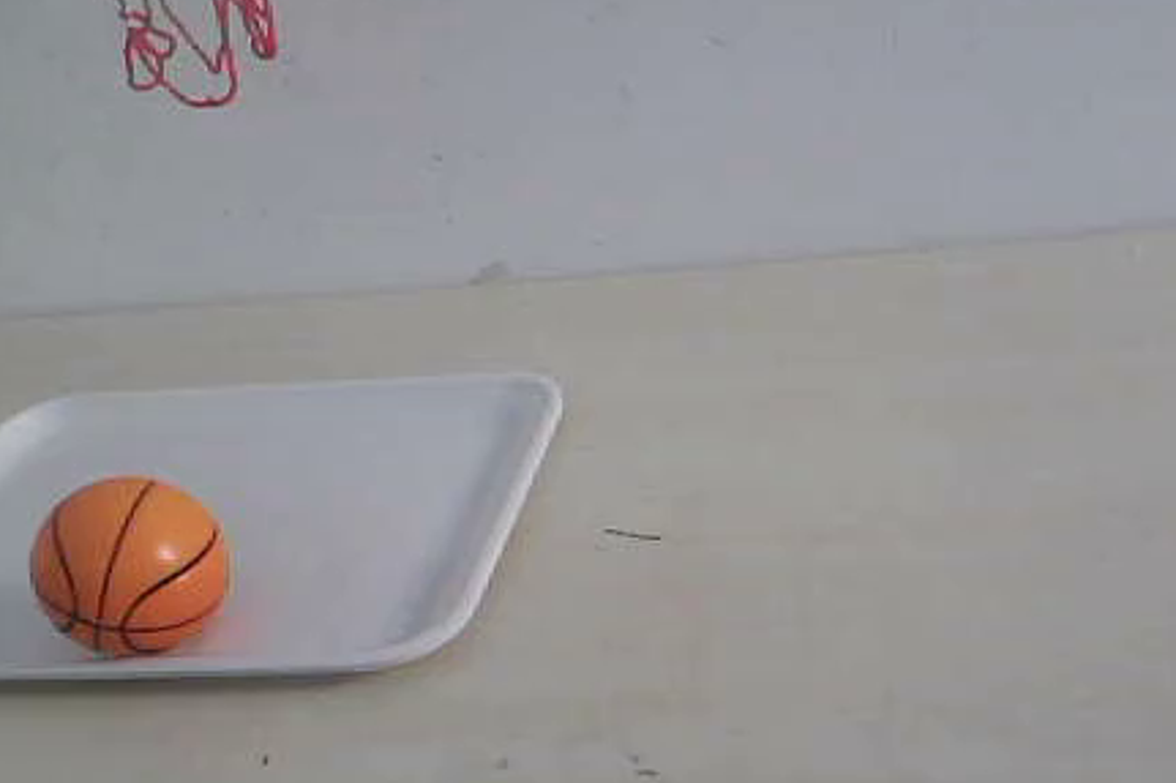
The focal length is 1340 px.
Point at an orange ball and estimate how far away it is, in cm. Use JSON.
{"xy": [129, 563], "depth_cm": 42.3}
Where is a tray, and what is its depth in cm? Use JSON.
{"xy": [402, 476], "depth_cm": 53.7}
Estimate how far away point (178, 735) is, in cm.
42.6
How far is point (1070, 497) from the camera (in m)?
0.462
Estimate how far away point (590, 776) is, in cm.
38.5
